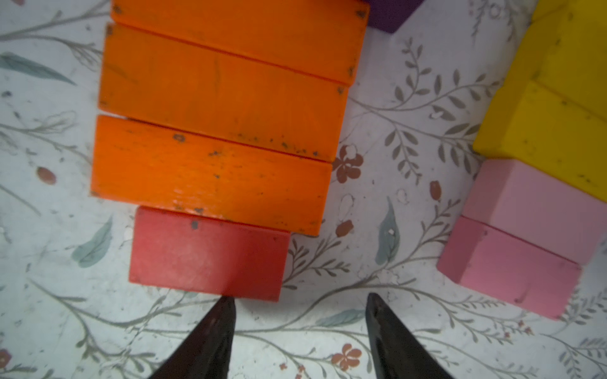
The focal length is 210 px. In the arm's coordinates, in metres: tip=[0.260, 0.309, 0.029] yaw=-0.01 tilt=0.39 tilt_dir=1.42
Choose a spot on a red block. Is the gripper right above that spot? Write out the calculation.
Red block: at (193, 253)
Going straight down, the gripper lands at: (300, 291)
Offset right in the picture: about -0.045 m
Offset up in the picture: about 0.026 m
Picture right, in the arm's axes = (cos(yaw), sin(yaw)) = (cos(-0.01), sin(-0.01)) = (1.000, -0.010)
Picture up, in the arm's axes = (-sin(yaw), cos(yaw)) = (0.010, 1.000)
Move = offset right * picture right + offset up * picture up = -0.045 * (1.000, -0.010) + 0.026 * (0.010, 1.000) = (-0.045, 0.026) m
New position = tip + move = (0.260, 0.309) + (-0.045, 0.026) = (0.215, 0.335) m
Length of the move = sqrt((-0.045)^2 + 0.026^2) = 0.052 m
Lined up (within 0.02 m)? 0.052 >= 0.02, so no
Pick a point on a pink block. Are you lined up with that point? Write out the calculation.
Pink block: at (487, 261)
Going straight down, the gripper lands at: (300, 291)
Offset right in the picture: about 0.085 m
Offset up in the picture: about 0.019 m
Picture right, in the arm's axes = (cos(yaw), sin(yaw)) = (cos(-0.01), sin(-0.01)) = (1.000, -0.010)
Picture up, in the arm's axes = (-sin(yaw), cos(yaw)) = (0.010, 1.000)
Move = offset right * picture right + offset up * picture up = 0.085 * (1.000, -0.010) + 0.019 * (0.010, 1.000) = (0.085, 0.018) m
New position = tip + move = (0.260, 0.309) + (0.085, 0.018) = (0.345, 0.327) m
Length of the move = sqrt(0.085^2 + 0.018^2) = 0.087 m
Lined up (within 0.02 m)? 0.087 >= 0.02, so no
